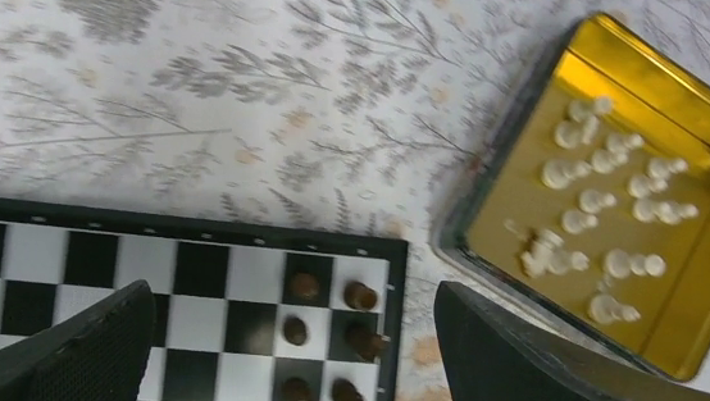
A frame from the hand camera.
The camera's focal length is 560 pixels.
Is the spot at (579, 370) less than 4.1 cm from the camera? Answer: no
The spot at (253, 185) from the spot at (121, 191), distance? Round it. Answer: The 3D distance between the spot at (253, 185) and the spot at (121, 191) comes to 0.08 m.
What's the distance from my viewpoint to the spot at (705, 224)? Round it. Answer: In this image, the depth of the spot at (705, 224) is roughly 0.41 m.
